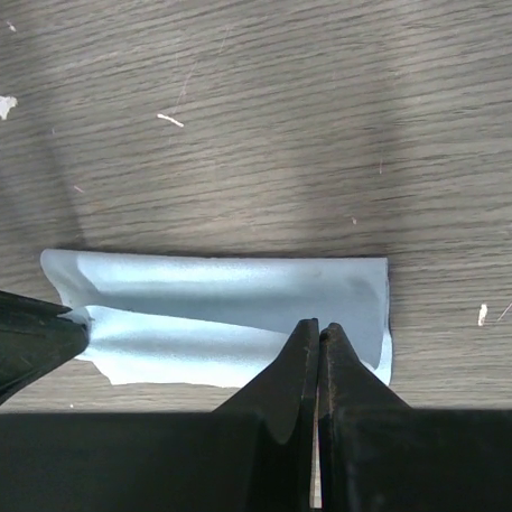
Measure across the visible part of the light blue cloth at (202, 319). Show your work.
Physical size: about 12.1 cm
Opposite edges: (73, 316), (388, 325)
Size in the image = sqrt((388 - 73)^2 + (325 - 316)^2) = 315 px
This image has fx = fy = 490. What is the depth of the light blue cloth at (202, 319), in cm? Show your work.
Depth = focal length * physical size / size in the image = 490 * 12.1 / 315 = 18.8 cm
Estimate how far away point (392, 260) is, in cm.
16.4
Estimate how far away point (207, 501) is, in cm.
3.0
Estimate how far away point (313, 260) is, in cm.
17.0
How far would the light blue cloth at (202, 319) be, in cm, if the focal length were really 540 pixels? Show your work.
Depth = focal length * physical size / size in the image = 540 * 12.1 / 315 = 20.7 cm
